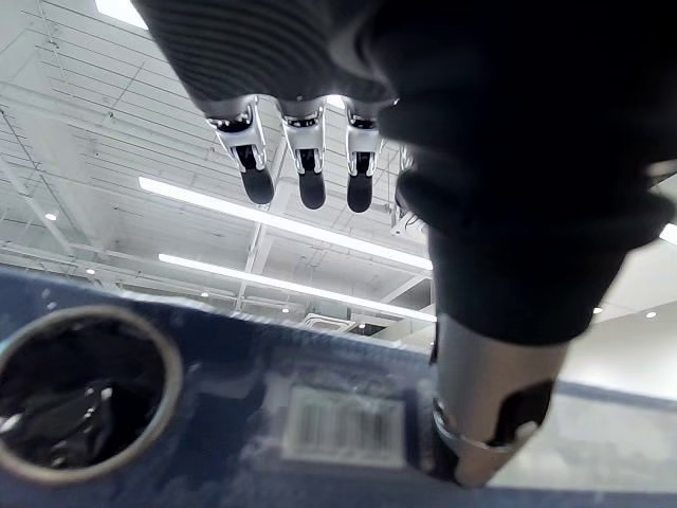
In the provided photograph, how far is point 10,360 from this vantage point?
0.277ft

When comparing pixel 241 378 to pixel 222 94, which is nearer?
pixel 222 94

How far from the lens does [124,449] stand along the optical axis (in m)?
0.088

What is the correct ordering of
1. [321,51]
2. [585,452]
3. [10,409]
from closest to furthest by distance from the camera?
[321,51] < [10,409] < [585,452]

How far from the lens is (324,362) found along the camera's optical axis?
0.378 feet

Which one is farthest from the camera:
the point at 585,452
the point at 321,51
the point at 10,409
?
the point at 585,452

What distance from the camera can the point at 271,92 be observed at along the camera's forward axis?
0.073m

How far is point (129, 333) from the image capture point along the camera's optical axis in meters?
0.100

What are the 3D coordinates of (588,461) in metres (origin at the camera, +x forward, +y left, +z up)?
(0.134, -0.099, -0.083)

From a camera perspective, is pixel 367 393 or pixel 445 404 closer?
pixel 445 404

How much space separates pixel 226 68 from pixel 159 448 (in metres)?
0.098

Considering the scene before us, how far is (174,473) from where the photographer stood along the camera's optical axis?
88 mm

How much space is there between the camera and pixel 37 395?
0.085 metres

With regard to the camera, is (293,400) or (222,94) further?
(293,400)

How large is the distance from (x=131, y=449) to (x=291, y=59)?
4.03 inches

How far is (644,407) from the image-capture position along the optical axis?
0.165 metres

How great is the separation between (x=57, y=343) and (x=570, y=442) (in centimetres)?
19.0

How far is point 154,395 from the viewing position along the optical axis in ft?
0.312

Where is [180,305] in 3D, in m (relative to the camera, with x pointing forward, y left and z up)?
(0.109, 0.057, -0.014)

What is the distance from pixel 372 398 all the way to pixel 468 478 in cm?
3.6

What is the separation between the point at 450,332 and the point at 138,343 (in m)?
0.093

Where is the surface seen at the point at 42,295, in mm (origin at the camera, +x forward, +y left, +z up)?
(94, 90, -10)

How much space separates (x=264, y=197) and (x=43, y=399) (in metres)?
0.120
